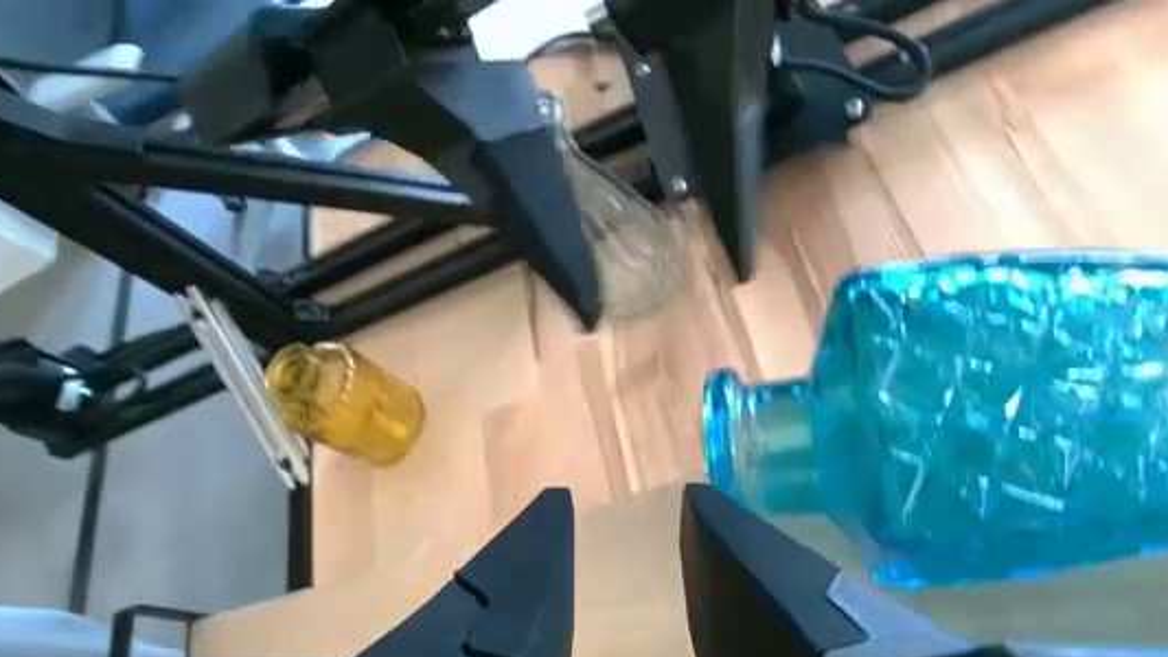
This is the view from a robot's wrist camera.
Does the yellow vase at (353,408) have a width smaller than 13 cm? Answer: Yes.
Left or right: which way does the blue vase at (1006,430) travel to reach the yellow vase at (353,408) in this shot? Answer: left
Camera-relative depth: does the yellow vase at (353,408) move closer or farther to get to the blue vase at (1006,430)? Answer: closer
